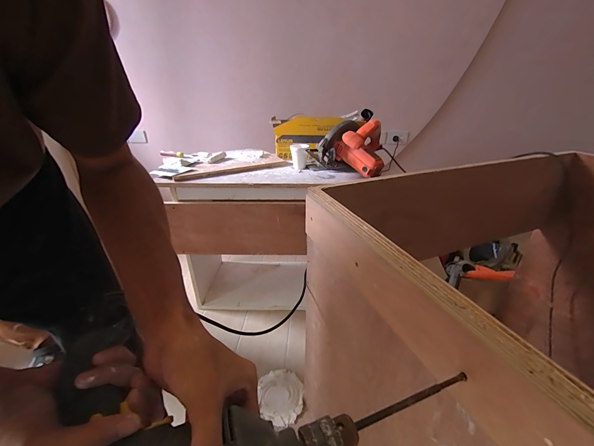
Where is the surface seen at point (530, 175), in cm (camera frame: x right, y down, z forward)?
(66.3, -13.5, 78.4)

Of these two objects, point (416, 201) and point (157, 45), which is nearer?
point (416, 201)

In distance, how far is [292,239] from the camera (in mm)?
1061

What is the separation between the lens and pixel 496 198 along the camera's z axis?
759 millimetres

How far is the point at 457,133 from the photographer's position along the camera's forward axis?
1508 millimetres

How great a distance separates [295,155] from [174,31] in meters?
1.299

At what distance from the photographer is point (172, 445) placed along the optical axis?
196mm

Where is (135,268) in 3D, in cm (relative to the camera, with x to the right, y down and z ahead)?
(-16.0, 4.5, 27.3)

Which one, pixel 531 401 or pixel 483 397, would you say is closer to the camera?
pixel 531 401

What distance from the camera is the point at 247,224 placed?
105.9 centimetres

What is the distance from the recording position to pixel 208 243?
107.3 centimetres

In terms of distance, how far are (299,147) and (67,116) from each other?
35.59 inches

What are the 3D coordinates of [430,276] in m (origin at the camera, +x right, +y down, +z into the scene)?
(0.154, 0.062, 0.319)

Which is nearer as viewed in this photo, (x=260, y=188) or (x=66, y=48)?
(x=66, y=48)

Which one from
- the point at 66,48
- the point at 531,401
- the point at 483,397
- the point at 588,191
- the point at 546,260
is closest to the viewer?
the point at 66,48

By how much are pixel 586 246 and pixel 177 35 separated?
7.231 feet

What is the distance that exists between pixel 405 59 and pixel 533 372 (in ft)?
4.837

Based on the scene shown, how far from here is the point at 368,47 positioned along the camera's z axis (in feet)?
4.476

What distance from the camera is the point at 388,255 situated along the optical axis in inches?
14.16

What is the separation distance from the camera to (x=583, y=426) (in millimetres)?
186

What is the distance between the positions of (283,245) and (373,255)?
0.724 metres

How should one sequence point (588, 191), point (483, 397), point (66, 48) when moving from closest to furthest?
point (66, 48) → point (483, 397) → point (588, 191)

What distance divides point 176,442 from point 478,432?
0.293 m
